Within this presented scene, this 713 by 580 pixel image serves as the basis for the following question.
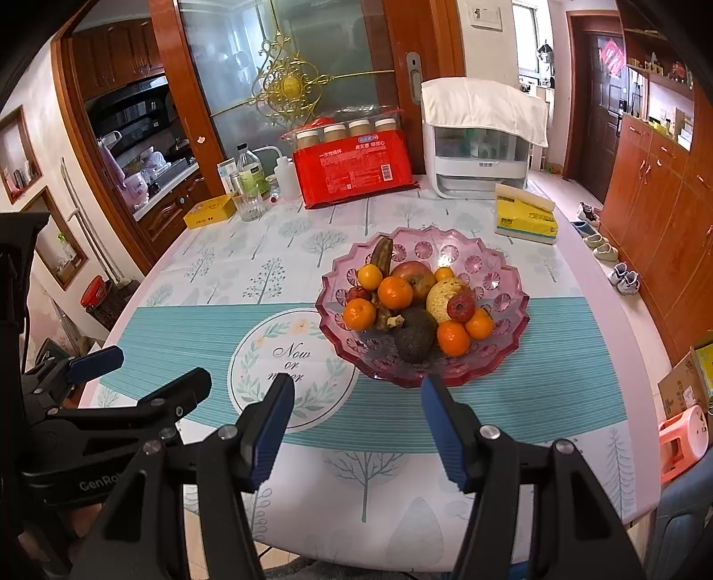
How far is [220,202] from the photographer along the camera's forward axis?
29.30 inches

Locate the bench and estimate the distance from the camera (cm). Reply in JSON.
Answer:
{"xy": [556, 379], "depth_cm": 28.7}

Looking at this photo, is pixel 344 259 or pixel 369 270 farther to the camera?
pixel 344 259

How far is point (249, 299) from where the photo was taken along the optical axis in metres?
0.48

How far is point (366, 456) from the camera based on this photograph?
0.913ft

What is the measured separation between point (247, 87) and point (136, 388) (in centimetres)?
86.7

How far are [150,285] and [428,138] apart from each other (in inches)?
31.67

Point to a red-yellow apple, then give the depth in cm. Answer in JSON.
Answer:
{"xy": [417, 275], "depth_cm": 37.1}

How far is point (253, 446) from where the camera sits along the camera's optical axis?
0.238 feet

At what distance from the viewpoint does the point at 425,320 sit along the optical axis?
1.050 feet

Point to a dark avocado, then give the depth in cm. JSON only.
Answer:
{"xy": [414, 335], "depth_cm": 30.7}

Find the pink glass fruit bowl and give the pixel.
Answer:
(499, 322)

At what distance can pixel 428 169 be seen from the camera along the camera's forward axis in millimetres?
610

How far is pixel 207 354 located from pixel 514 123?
2.472ft

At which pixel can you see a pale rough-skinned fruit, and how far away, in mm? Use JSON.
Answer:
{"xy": [440, 298], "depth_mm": 334}

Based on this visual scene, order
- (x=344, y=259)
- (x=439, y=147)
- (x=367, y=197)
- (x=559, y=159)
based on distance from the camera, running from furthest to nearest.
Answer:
(x=559, y=159) > (x=367, y=197) > (x=439, y=147) > (x=344, y=259)

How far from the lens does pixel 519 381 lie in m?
0.30

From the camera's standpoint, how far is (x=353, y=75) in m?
0.56

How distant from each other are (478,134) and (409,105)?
243mm

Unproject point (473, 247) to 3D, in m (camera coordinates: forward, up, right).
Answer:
(0.390, 0.093, 0.181)

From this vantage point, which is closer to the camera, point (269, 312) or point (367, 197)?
point (269, 312)

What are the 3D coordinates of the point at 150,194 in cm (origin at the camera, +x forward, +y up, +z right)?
(123.7, 70.5, -130.2)

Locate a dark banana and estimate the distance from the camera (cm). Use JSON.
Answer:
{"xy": [382, 254], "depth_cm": 37.6}
